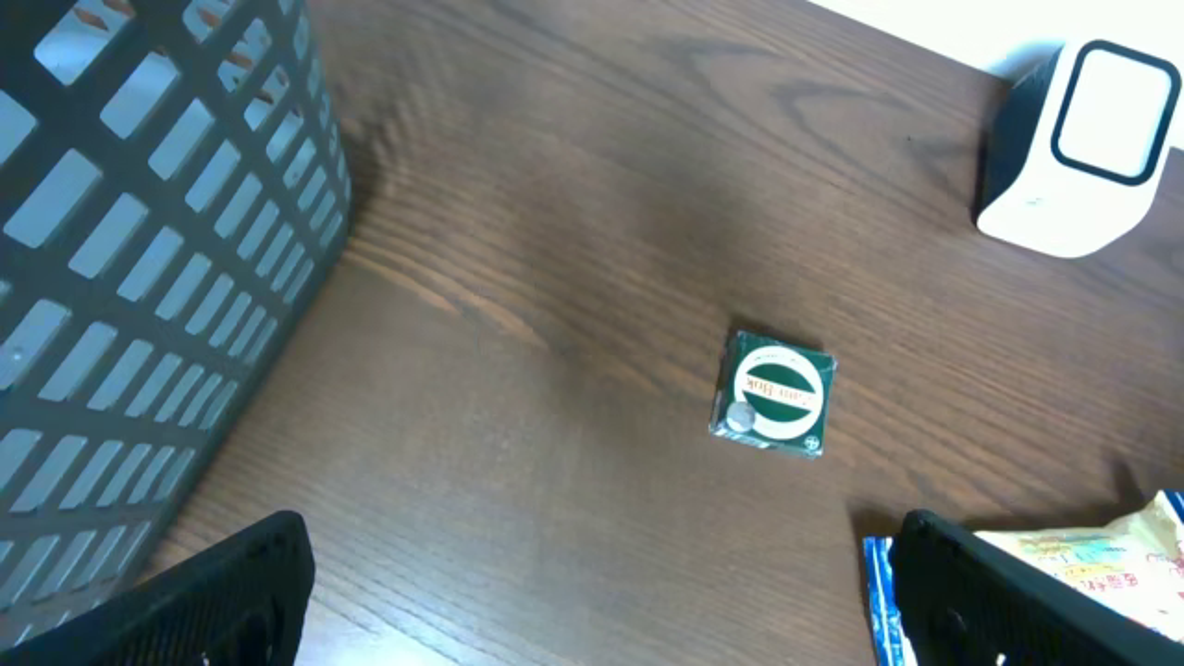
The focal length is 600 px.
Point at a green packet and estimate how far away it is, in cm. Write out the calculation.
Location: (774, 372)
Edge pixels: (720, 382), (827, 404)
Size in the image = sqrt((827 - 720)**2 + (404 - 382)**2) = 109 px
True size ~ 6.4 cm
Distance from the camera = focal length * true size / size in the image = 600 * 6.4 / 109 = 35.2 cm
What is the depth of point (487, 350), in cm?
37.2
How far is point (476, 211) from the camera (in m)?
0.399
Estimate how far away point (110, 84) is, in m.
0.151
